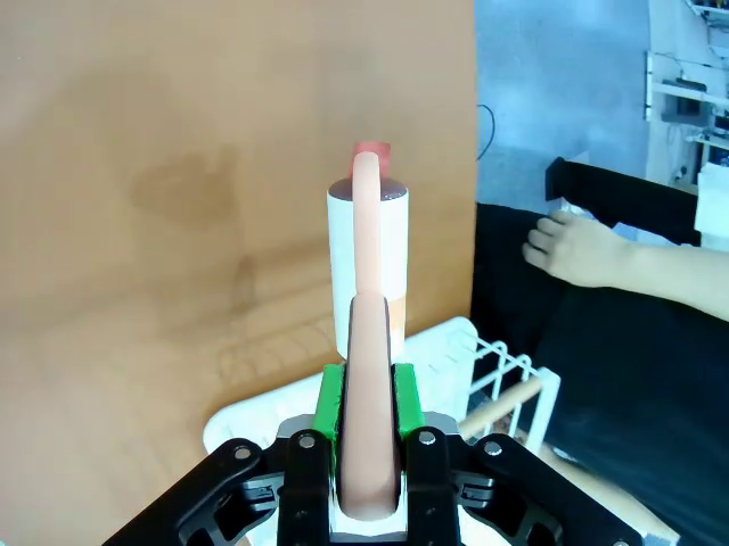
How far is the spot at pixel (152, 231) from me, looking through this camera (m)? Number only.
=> 0.251
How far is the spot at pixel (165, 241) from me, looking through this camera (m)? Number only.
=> 0.259
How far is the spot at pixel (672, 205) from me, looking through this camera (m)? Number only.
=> 1.205
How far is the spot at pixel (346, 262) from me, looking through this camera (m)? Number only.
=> 0.192
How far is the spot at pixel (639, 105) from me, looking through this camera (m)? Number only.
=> 1.995
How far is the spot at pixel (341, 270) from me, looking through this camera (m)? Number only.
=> 0.196
